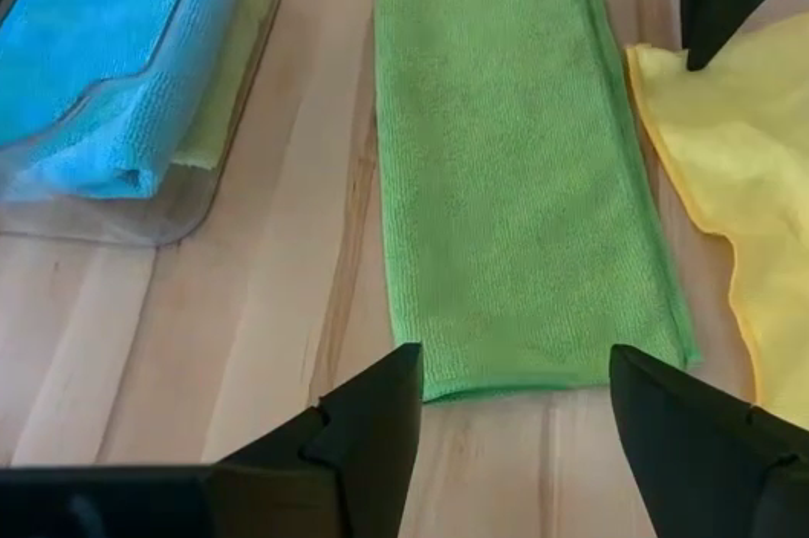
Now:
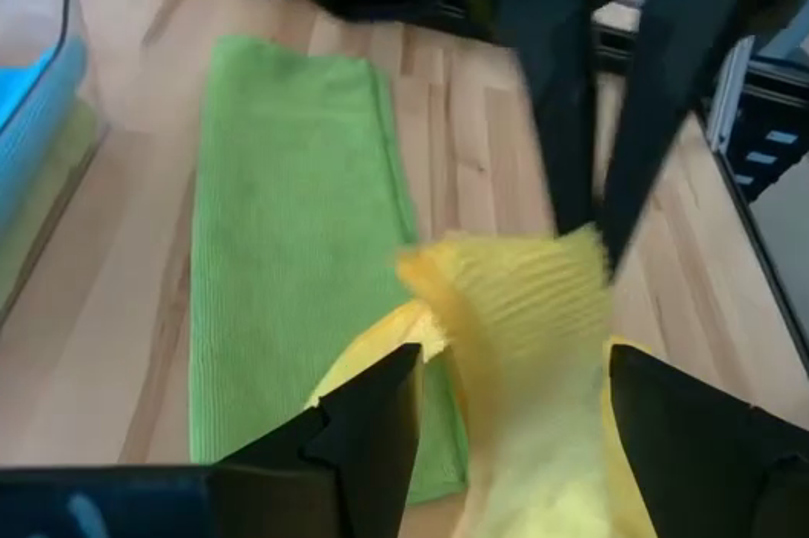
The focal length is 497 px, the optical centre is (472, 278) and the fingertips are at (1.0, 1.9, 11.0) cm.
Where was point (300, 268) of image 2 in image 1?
[489, 117]
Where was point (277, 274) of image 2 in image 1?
[465, 124]
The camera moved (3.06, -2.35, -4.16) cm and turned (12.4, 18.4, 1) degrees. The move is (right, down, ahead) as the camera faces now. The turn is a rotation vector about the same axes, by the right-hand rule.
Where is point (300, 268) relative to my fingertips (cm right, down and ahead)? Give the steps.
In image 1: (489, 117)
Lens distortion: small
With the camera's turn undone = (489, 117) rotated by (-12.4, -18.4, -1) degrees = (326, 228)
Disparity in y = 228 - 268 = -40 px
Pixels from centre = 228 - 278 = -50 px
Depth = (focal length * move down - pixels from centre * move ahead) / disparity = (497 * (-2.35) - (-50) * (-4.16)) / (-40) = (-1167.95 - 208) / (-40) = -1375.95 / (-40) = 34.4 cm
Right of the camera = (x - centre x) * depth / focal length = (300 - 472) * 34.4 / 497 = -11.9 cm
Down from the camera = (y - centre y) * depth / focal length = (268 - 278) * 34.4 / 497 = -0.7 cm
Offset = (right, down, depth) - fingertips = (-11.9, -0.7, 34.4) - (1.0, 1.9, 11.0) = (-12.9, -2.6, 23.4) cm
Between the fingers? no
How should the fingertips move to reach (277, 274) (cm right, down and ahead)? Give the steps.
In image 1: (465, 124)
Lens distortion: small
With the camera's turn undone = (465, 124) rotated by (-12.4, -18.4, -1) degrees = (300, 233)
Disparity in y = 233 - 274 = -41 px
Pixels from centre = 233 - 278 = -45 px
Depth = (focal length * move down - pixels from centre * move ahead) / disparity = (497 * (-2.35) - (-45) * (-4.16)) / (-41) = (-1167.95 - 187.2) / (-41) = -1355.15 / (-41) = 33.1 cm
Right of the camera = (x - centre x) * depth / focal length = (277 - 472) * 33.1 / 497 = -13.0 cm
Down from the camera = (y - centre y) * depth / focal length = (274 - 278) * 33.1 / 497 = -0.3 cm
Offset = (right, down, depth) - fingertips = (-13.0, -0.3, 33.1) - (1.0, 1.9, 11.0) = (-14.0, -2.2, 22.1) cm
Between the fingers? no
